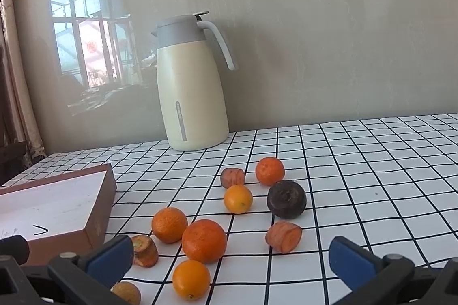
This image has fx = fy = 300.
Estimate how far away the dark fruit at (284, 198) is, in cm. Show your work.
Actual size ≈ 4.4 cm
Edges: (267, 195), (306, 203)
Apparent size = √((306 - 267)² + (203 - 195)²) = 40 px
Depth = focal length × actual size / apparent size = 300 × 4.4 / 40 = 33.0 cm
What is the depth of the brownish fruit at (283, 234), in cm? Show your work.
Actual size ≈ 2.8 cm
Edges: (276, 249), (290, 222)
Apparent size = √((290 - 276)² + (249 - 222)²) = 30 px
Depth = focal length × actual size / apparent size = 300 × 2.8 / 30 = 28.0 cm
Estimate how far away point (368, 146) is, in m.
0.49
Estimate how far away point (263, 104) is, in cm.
68.8
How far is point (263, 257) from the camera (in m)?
0.27
